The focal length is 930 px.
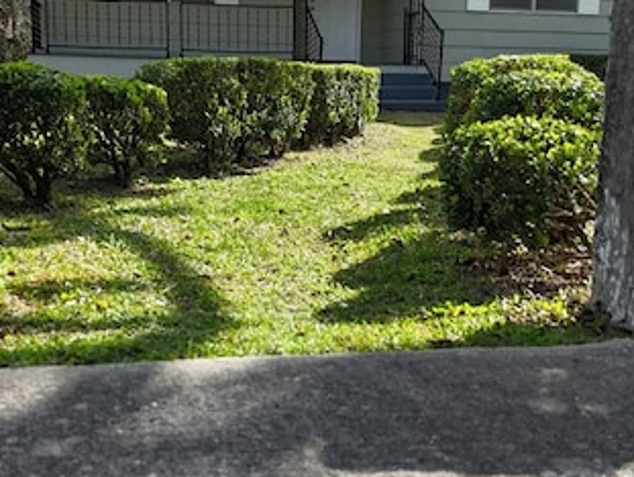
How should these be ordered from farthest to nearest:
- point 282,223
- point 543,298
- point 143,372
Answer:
point 282,223, point 543,298, point 143,372

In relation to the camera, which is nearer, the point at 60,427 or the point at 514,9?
the point at 60,427

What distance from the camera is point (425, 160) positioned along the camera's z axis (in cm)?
1041

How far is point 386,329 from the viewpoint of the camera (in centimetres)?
424

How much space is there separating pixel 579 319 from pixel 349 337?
1.06m

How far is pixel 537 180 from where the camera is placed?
5132 mm

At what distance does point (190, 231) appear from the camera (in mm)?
6694

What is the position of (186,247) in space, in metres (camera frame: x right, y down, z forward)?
(-0.87, 0.06, 6.21)

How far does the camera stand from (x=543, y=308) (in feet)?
14.5

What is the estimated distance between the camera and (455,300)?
494 centimetres

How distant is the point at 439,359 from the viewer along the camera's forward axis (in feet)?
11.3

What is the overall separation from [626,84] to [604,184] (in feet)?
1.57

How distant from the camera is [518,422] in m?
2.88

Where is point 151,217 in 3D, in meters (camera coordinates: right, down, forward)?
(-1.27, -0.16, 7.10)

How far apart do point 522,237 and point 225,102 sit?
452 cm

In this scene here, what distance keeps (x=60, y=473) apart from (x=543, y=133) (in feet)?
12.2

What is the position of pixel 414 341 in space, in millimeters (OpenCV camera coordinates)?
(419, 441, 3967)

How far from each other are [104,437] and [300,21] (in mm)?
15192

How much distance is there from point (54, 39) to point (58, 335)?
1267cm

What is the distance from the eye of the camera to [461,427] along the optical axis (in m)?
2.84

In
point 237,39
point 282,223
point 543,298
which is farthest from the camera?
point 237,39

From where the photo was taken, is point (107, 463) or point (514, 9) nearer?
point (107, 463)
